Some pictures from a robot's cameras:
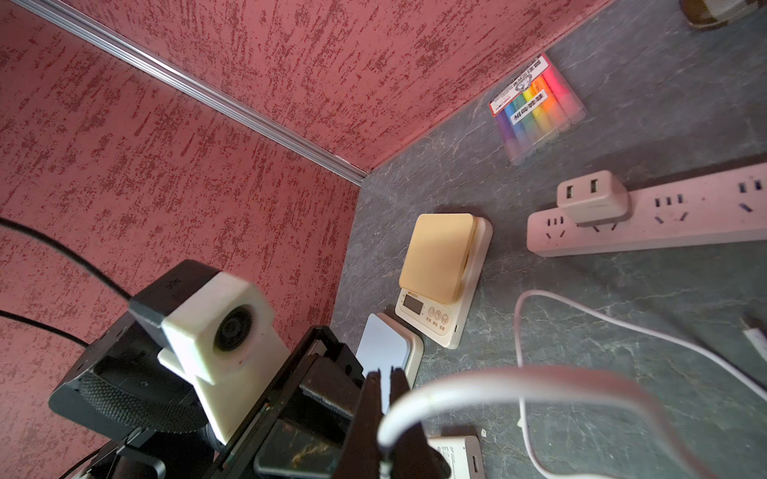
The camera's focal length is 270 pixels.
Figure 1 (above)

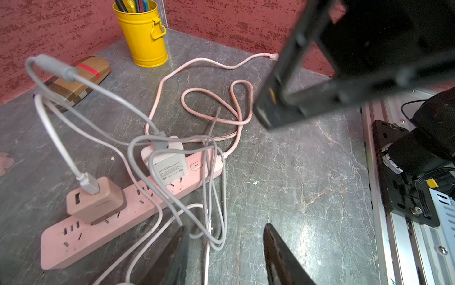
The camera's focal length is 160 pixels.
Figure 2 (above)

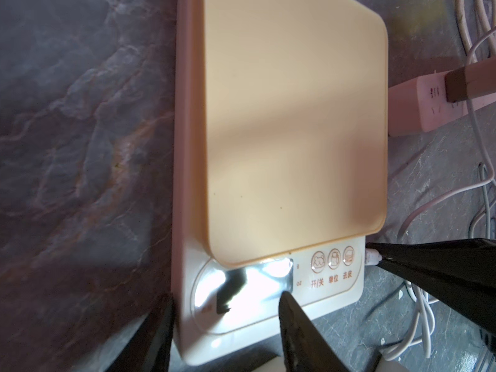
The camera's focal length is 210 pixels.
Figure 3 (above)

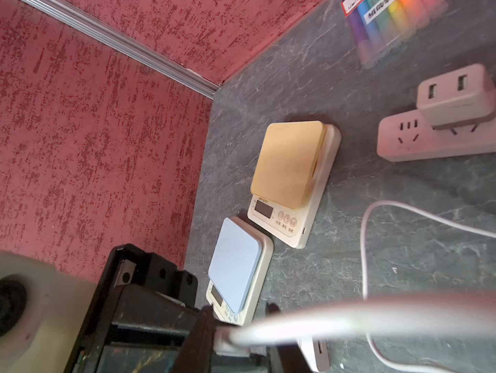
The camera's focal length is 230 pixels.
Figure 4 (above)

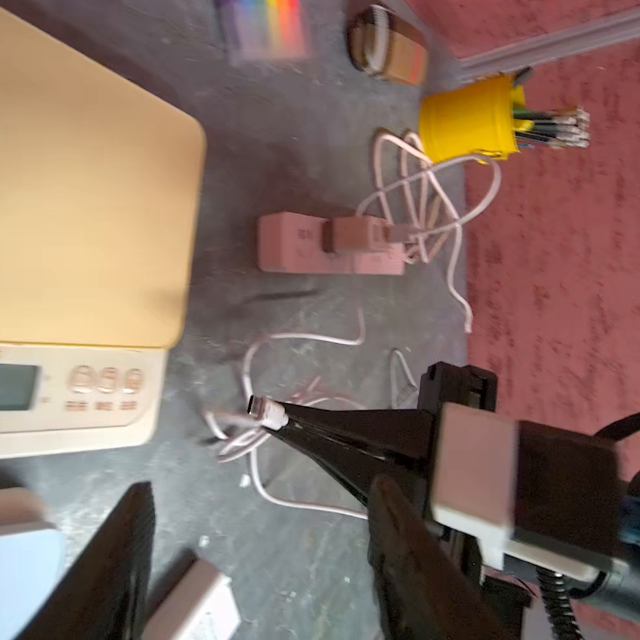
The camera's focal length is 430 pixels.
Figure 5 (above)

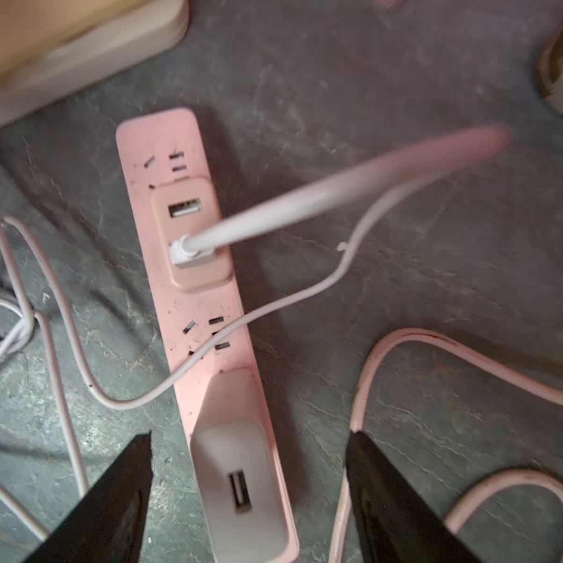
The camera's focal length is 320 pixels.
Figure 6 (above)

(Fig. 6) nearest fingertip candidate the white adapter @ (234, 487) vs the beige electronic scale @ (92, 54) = white adapter
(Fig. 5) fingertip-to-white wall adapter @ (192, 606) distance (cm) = 22.3
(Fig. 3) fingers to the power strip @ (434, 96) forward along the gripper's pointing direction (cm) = 13.3
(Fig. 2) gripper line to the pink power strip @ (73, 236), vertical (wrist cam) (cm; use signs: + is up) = -9.0
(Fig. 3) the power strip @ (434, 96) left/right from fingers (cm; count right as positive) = +18.2
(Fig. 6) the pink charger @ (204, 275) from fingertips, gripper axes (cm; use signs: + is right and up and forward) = -1.6, +3.4, +4.5
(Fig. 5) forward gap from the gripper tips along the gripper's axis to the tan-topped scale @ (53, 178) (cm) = 12.0
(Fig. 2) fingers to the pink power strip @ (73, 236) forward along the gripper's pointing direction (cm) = 5.8
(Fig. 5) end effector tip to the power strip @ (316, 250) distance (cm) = 27.1
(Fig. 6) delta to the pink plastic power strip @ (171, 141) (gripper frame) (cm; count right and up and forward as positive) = -4.1, +7.2, +11.8
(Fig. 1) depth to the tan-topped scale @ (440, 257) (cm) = 40.0
